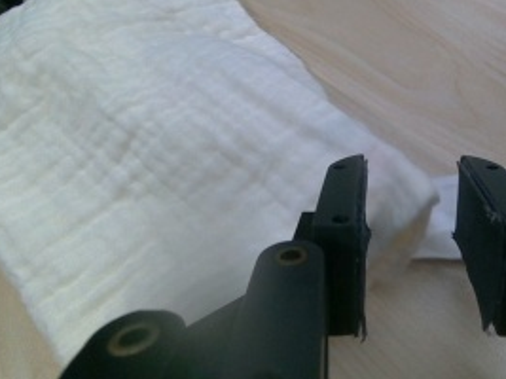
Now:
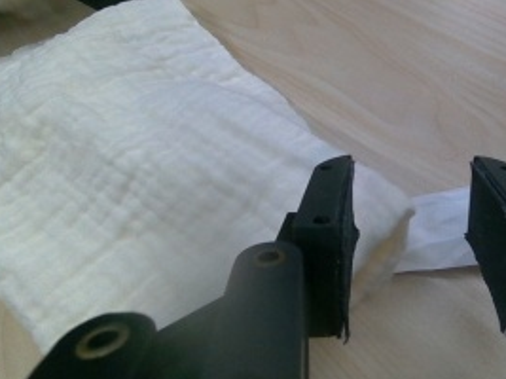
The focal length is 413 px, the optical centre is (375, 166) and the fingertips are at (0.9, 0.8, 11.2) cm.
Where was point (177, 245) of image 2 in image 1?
[178, 212]
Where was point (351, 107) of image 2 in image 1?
[366, 70]
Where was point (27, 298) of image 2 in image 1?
[17, 255]
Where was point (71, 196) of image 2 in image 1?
[67, 150]
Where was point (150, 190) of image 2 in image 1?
[152, 151]
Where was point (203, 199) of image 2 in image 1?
[209, 166]
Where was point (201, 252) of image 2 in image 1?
[204, 222]
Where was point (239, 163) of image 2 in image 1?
[250, 130]
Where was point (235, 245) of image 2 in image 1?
[242, 218]
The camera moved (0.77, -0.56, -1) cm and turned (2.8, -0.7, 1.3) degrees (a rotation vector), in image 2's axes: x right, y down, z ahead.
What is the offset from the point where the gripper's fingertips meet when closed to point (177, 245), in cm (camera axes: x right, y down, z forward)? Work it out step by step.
In image 1: (178, 212)
Lens distortion: small
Without the rotation = (178, 212) rotated by (-2.8, 0.7, -1.3) degrees = (184, 237)
Shift in y = 237 - 245 = -8 px, too small to triangulate
Depth by eye ≈ 13.0 cm
Right of the camera = (x - centre x) · depth / focal length = (177 - 375) · 13.0 / 413 = -6.2 cm
Down from the camera = (y - centre y) · depth / focal length = (245 - 166) · 13.0 / 413 = 2.5 cm
From the fingertips = (right, down, depth) - fingertips = (-6.2, 2.5, 13.0) - (0.9, 0.8, 11.2) = (-7.1, 1.7, 1.8) cm
Between the fingers? no
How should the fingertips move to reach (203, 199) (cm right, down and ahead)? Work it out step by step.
In image 1: (209, 166)
Lens distortion: small
Without the rotation = (209, 166) rotated by (-2.8, 0.7, -1.3) degrees = (215, 190)
Shift in x = 215 - 203 = 12 px
Pixels from centre = 215 - 375 = -160 px
Depth = (focal length · move right - pixels from centre · move ahead) / shift = (413 · 0.77 - (-160) · (-1)) / 12 = (318.01 - 160) / 12 = 158.01 / 12 = 13.2 cm
Right of the camera = (x - centre x) · depth / focal length = (203 - 375) · 13.2 / 413 = -5.5 cm
Down from the camera = (y - centre y) · depth / focal length = (199 - 166) · 13.2 / 413 = 1.1 cm
From the fingertips = (right, down, depth) - fingertips = (-5.5, 1.1, 13.2) - (0.9, 0.8, 11.2) = (-6.4, 0.3, 2.0) cm
Between the fingers? no
